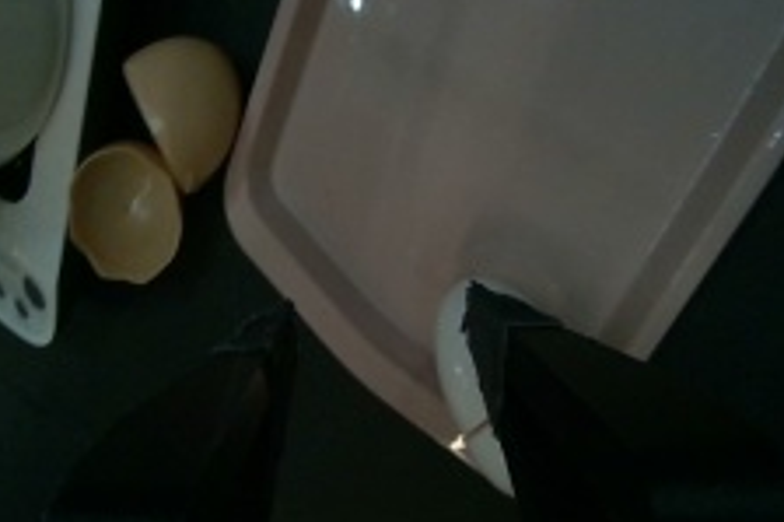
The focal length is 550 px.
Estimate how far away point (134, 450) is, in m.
0.082
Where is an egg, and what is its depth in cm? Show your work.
Location: (187, 92)
Endpoints: (152, 128), (240, 84)
Size in pixels = √((240 − 152)² + (128 − 84)²) = 98 px
Real size ≈ 3.3 cm
Distance = focal length × real size / size in pixels = 550 × 3.3 / 98 = 18.5 cm
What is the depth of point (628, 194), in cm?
16.7
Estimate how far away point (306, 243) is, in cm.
20.9
